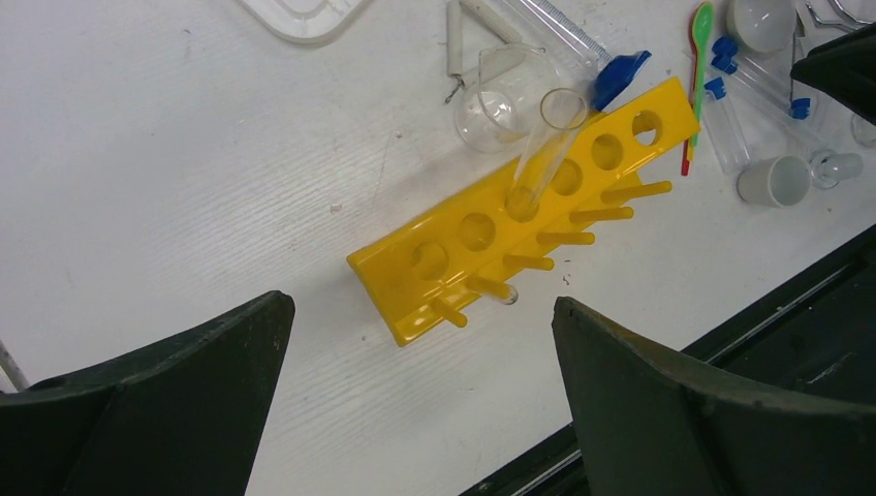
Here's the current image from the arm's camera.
Query: What about the yellow rack located at (x=470, y=233), within 7.9 inches of the jaw tips? Answer yes or no.
Result: yes
